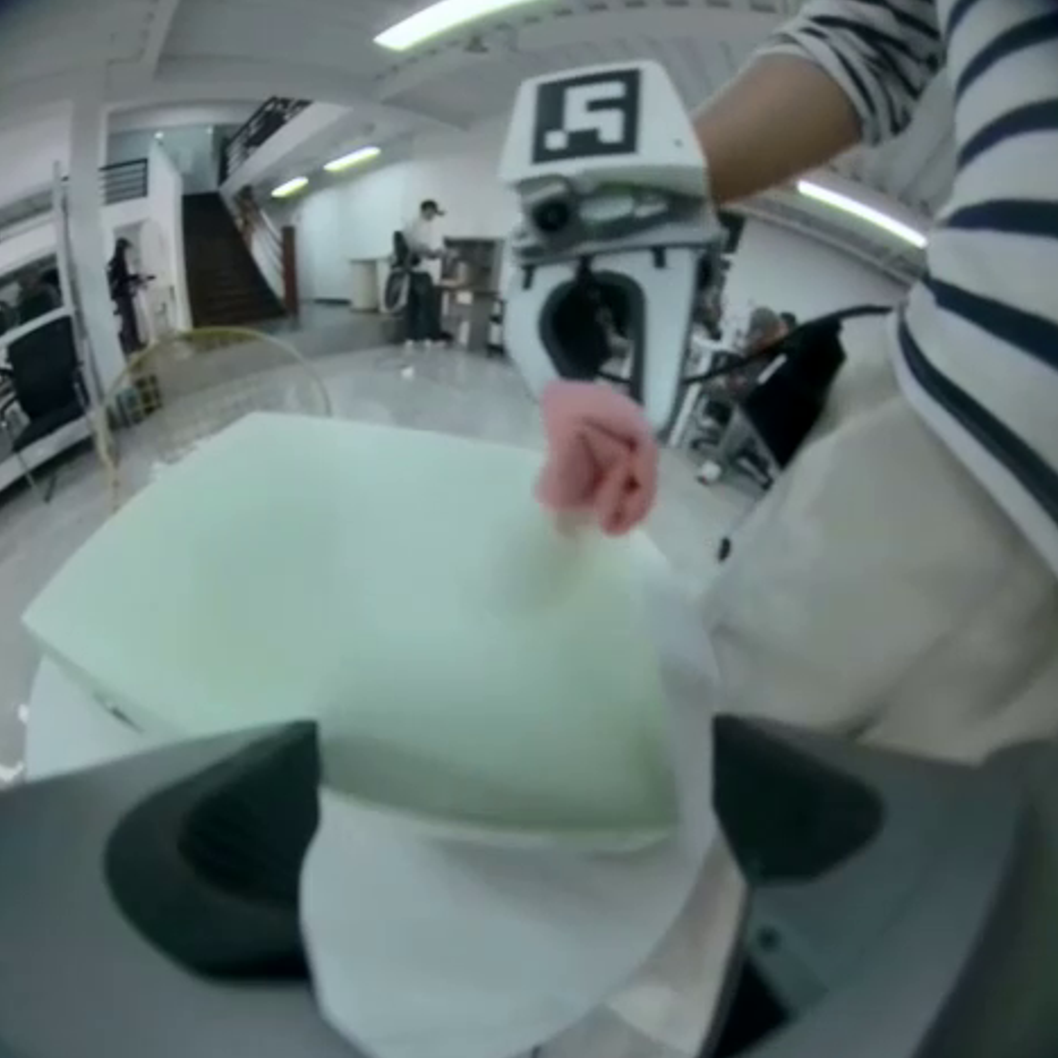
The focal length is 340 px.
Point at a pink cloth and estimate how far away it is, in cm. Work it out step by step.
Pixel: (599, 474)
Edge pixels: (595, 519), (602, 385)
Size in the image = √((602 - 595)² + (519 - 385)²) = 134 px
Actual size ≈ 5.2 cm
Depth = focal length · actual size / size in the image = 340 · 5.2 / 134 = 13.2 cm
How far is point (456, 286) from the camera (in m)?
3.06
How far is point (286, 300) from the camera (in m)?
3.42
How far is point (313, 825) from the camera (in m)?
0.06
